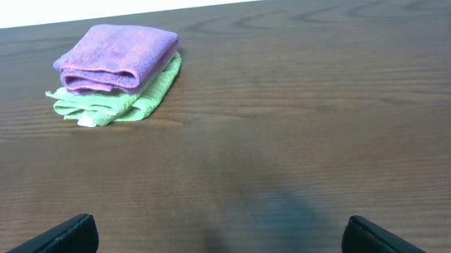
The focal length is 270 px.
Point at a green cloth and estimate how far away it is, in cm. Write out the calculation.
Pixel: (98, 108)
Opposite edges: (63, 115), (173, 81)
Apparent size = √((173 − 63)² + (115 − 81)²) = 115 px
Real size ≈ 14.5 cm
Distance from the camera = focal length × real size / apparent size = 270 × 14.5 / 115 = 34.0 cm
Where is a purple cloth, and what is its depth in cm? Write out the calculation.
Pixel: (121, 53)
Opposite edges: (56, 60), (169, 57)
Apparent size = √((169 − 56)² + (60 − 57)²) = 113 px
Real size ≈ 13.6 cm
Distance from the camera = focal length × real size / apparent size = 270 × 13.6 / 113 = 32.5 cm
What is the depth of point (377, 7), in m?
0.486
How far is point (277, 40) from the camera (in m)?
0.432
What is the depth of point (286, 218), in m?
0.229
